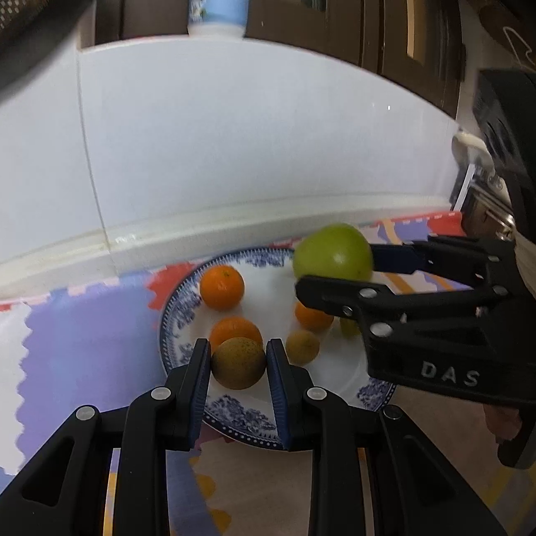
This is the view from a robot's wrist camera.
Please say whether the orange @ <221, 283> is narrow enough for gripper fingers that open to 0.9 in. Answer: no
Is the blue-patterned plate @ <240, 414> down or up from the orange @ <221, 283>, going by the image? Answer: down
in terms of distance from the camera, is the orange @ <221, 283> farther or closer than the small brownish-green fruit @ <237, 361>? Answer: farther
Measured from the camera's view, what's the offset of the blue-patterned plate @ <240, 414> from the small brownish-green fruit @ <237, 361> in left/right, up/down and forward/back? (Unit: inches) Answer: 0.1 in to the right, 2.1 in down, 1.9 in forward
